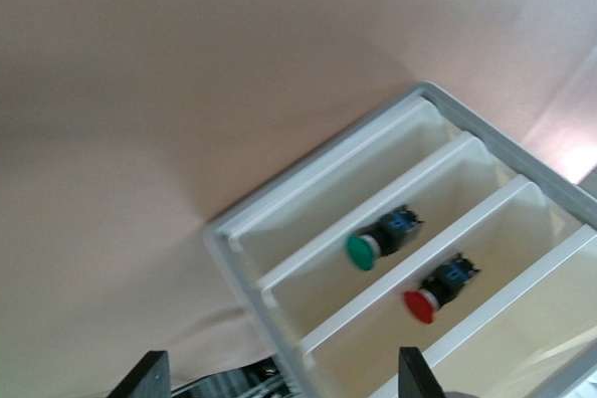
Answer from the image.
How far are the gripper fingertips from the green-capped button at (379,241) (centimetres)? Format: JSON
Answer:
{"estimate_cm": 19.6}
